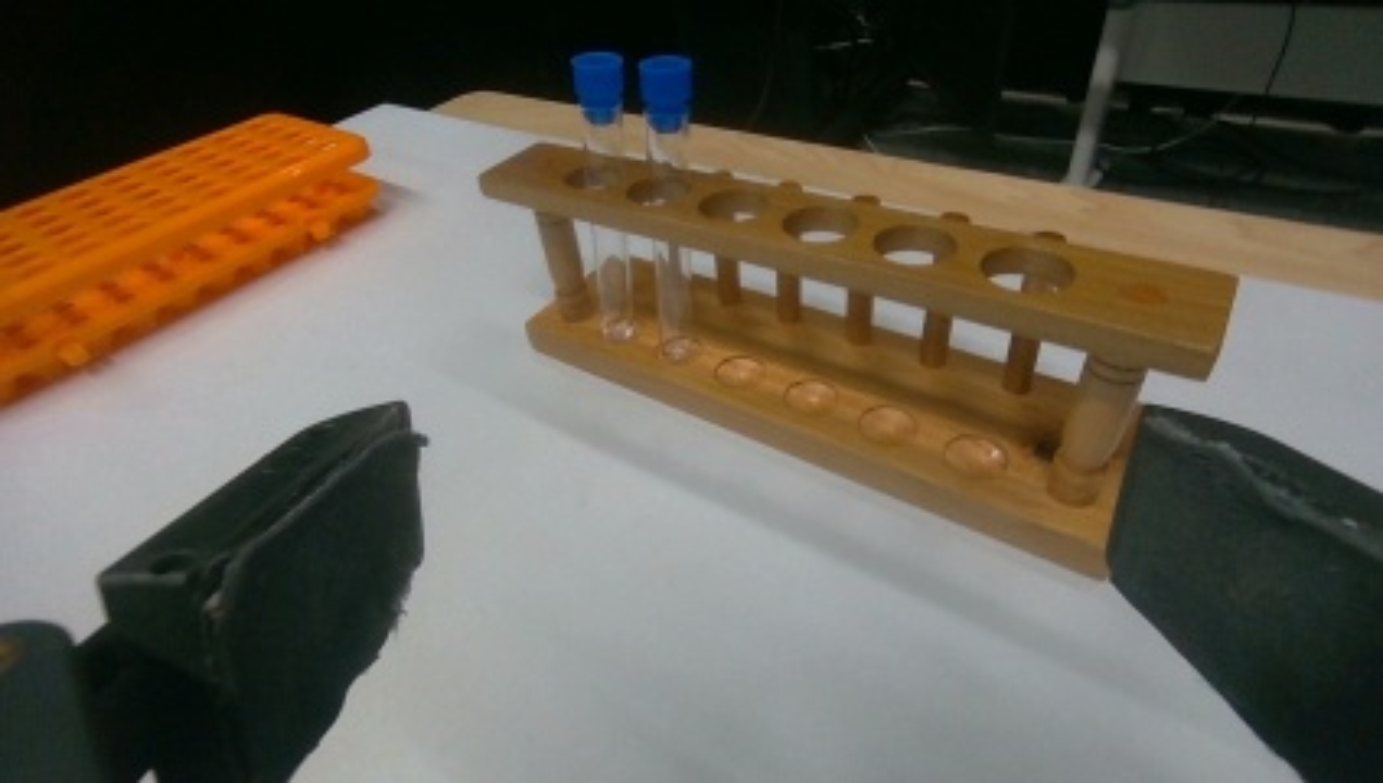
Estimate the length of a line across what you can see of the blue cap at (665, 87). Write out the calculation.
Actual span ≈ 2.1 cm
Endpoints: (665, 57), (665, 128)
Span in pixels = 128 - 57 = 71 px
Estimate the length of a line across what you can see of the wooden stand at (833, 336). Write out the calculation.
Actual span ≈ 9.0 cm
Endpoints: (805, 457), (866, 196)
Span in pixels = sqrt((866 - 805)^2 + (457 - 196)^2) = 268 px
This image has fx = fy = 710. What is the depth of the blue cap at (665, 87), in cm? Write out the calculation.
Distance = focal length * actual span / span in pixels = 710 * 2.1 / 71 = 21.0 cm
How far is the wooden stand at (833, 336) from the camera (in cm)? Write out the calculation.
Distance = focal length * actual span / span in pixels = 710 * 9.0 / 268 = 23.8 cm
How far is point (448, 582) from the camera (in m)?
0.234
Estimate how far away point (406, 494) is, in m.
0.081
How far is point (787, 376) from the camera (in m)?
0.268
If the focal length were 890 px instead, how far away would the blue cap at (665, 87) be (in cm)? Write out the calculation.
Distance = focal length * actual span / span in pixels = 890 * 2.1 / 71 = 26.3 cm
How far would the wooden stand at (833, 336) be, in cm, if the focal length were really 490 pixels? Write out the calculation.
Distance = focal length * actual span / span in pixels = 490 * 9.0 / 268 = 16.5 cm
